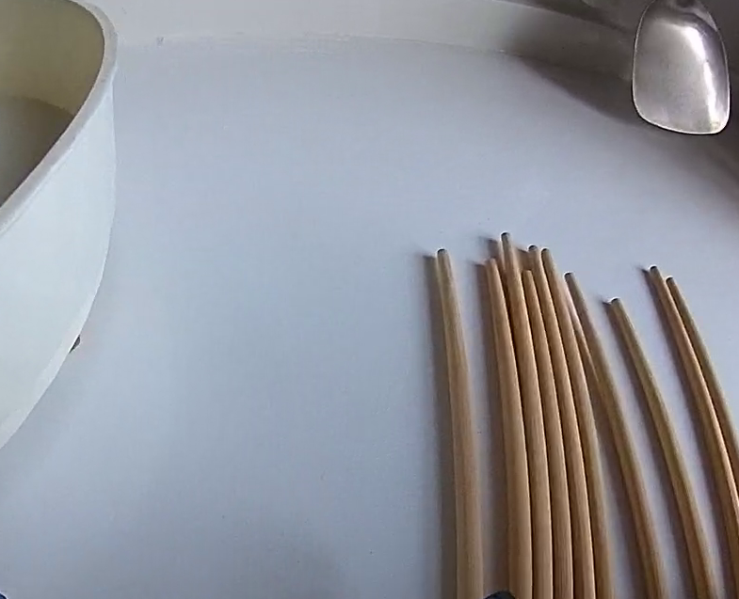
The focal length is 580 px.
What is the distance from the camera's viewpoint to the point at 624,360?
21.0cm

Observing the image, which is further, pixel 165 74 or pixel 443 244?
pixel 165 74

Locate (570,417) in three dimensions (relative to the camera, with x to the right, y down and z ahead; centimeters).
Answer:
(6.8, 3.6, 18.3)

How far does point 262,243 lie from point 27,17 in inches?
6.06

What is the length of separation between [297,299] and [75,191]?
91 mm

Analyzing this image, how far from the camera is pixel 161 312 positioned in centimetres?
19.0

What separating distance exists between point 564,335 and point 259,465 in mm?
121

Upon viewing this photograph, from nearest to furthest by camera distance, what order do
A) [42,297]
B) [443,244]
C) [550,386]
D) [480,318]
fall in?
[42,297], [550,386], [480,318], [443,244]

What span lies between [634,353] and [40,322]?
0.205 metres

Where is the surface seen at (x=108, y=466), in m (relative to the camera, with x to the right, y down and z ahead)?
(-0.075, 0.047, 0.150)

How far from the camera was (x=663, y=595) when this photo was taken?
147mm

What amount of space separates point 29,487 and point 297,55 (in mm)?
289

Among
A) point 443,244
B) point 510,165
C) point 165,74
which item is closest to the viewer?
point 443,244

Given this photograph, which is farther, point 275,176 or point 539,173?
point 539,173

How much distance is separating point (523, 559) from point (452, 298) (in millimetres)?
96

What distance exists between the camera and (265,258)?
21.4 cm

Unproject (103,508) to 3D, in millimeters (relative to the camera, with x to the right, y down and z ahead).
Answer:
(-74, 57, 141)

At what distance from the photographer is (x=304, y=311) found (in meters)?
0.199

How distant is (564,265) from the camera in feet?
0.782

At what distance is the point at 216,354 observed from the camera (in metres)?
0.182

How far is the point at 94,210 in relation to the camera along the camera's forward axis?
15.2 cm

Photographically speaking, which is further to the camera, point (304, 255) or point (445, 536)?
point (304, 255)

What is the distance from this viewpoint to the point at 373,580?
142 mm
